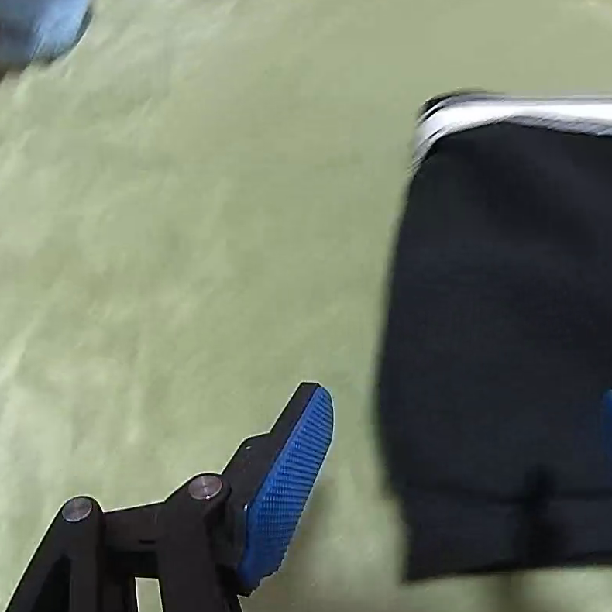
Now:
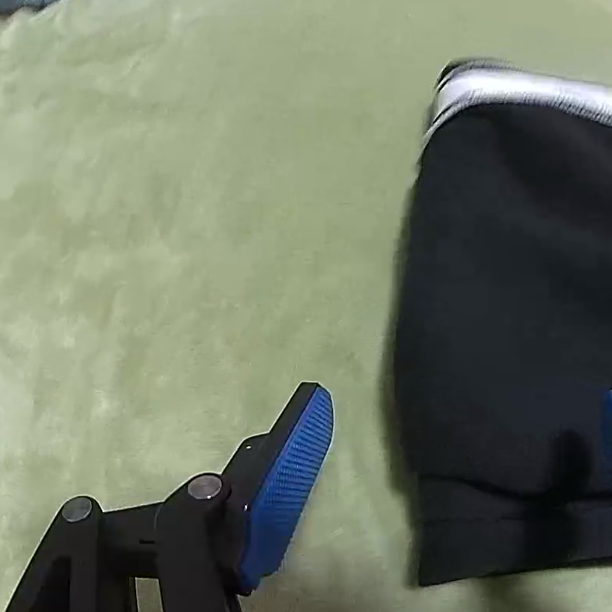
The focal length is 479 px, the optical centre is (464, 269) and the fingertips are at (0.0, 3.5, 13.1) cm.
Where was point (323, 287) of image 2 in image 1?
[322, 318]
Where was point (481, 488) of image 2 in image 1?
[468, 492]
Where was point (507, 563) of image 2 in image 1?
[487, 564]
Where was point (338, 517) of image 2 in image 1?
[338, 524]
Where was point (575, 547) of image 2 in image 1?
[550, 550]
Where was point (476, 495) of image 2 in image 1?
[463, 499]
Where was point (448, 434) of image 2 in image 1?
[437, 443]
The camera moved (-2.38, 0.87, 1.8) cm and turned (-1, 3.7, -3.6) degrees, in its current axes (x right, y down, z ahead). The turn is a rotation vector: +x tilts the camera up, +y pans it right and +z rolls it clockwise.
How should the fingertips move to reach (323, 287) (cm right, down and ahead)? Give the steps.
In image 1: (322, 318)
Lens distortion: small
With the camera's turn undone = (322, 318) rotated by (1, -3.7, 3.6) degrees = (285, 300)
Disparity in x = 285 − 323 = -38 px
Pixels from centre = 285 − 464 = -179 px
Depth = (focal length × move right − pixels from centre × move ahead) / disparity = (479 × (-2.38) − (-179) × 1.8) / (-38) = (-1140.02 − (-322.2)) / (-38) = -817.82 / (-38) = 21.5 cm
Right of the camera ≈ -6.5 cm
Down from the camera ≈ 0.8 cm
Offset = (right, down, depth) − fingertips = (-6.5, 0.8, 21.5) − (0.0, 3.5, 13.1) = (-6.5, -2.7, 8.4) cm
Between the fingers? no
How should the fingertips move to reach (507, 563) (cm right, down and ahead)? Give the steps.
In image 1: (487, 564)
Lens distortion: too large to triangulate
Estimated depth ≈ 13.6 cm
Right of the camera ≈ 1.4 cm
Down from the camera ≈ 9.7 cm
Offset = (right, down, depth) − fingertips = (1.4, 9.7, 13.6) − (0.0, 3.5, 13.1) = (1.4, 6.2, 0.5) cm
Between the fingers? no
